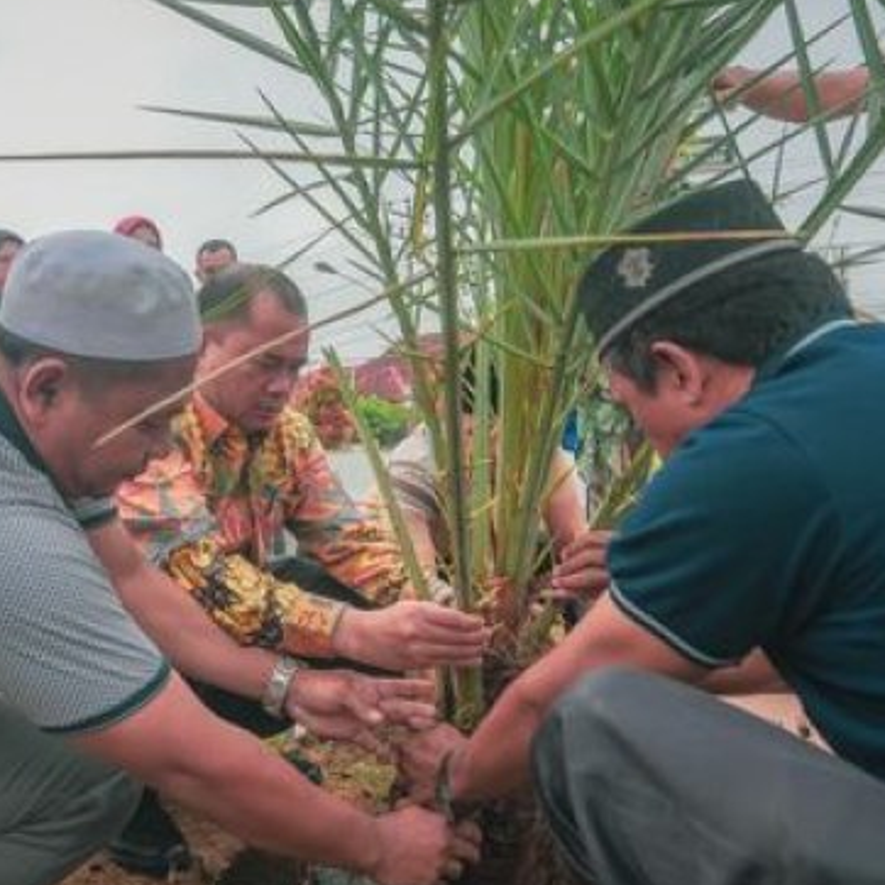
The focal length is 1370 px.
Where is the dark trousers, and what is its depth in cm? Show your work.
Position in the image: (233, 700)
Endpoints: (138, 842), (326, 570)
Size in pixels = sqrt((326 - 138)^2 + (842 - 570)^2) = 331 px
Real size ≈ 53.9 cm
Distance = focal length * real size / size in pixels = 1370 * 53.9 / 331 = 223.1 cm
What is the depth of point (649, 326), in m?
1.36
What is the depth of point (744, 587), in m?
1.21
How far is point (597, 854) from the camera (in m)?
1.27
